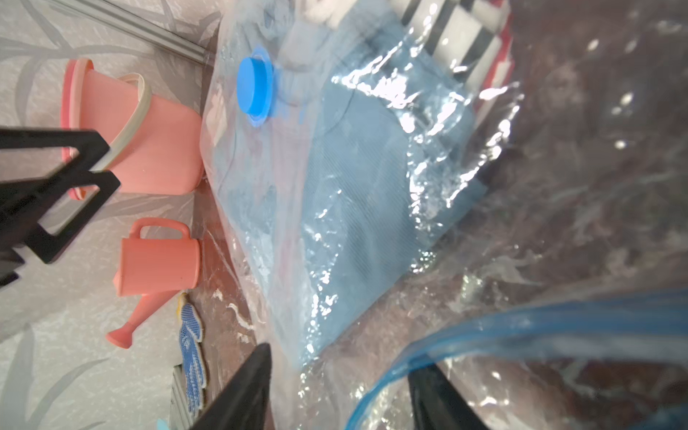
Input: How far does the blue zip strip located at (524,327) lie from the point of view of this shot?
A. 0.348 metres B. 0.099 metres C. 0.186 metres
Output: B
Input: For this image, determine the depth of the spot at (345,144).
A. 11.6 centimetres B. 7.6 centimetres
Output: A
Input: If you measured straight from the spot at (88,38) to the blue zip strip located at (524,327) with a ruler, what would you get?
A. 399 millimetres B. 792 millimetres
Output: B
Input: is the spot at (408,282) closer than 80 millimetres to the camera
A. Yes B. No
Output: B
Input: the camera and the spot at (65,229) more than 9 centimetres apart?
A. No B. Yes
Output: B
